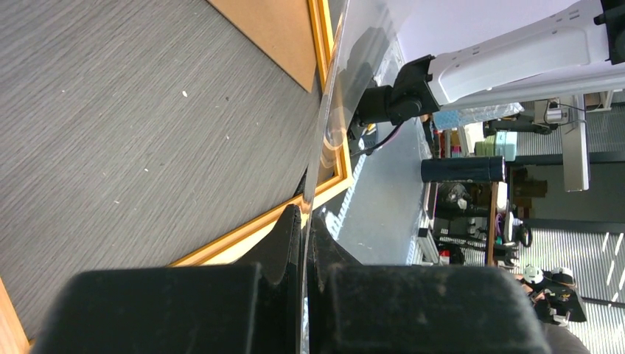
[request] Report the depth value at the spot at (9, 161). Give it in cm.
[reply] 19.5 centimetres or so.
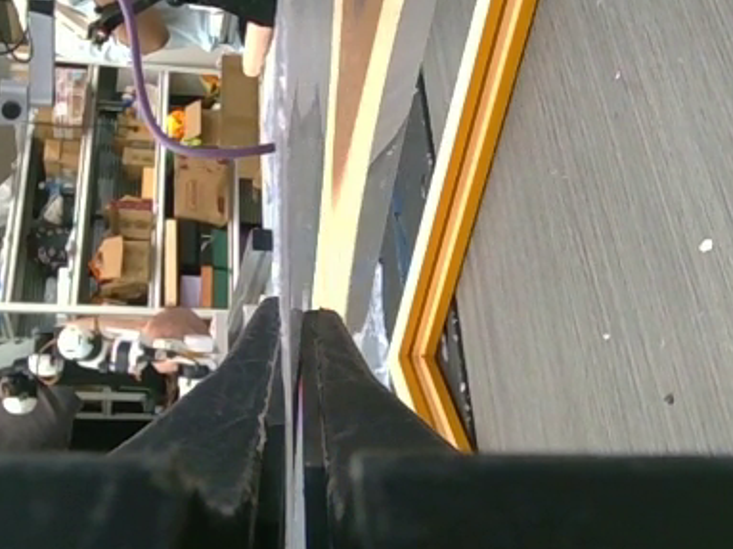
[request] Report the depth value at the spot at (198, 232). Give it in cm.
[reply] 388.5 centimetres or so.
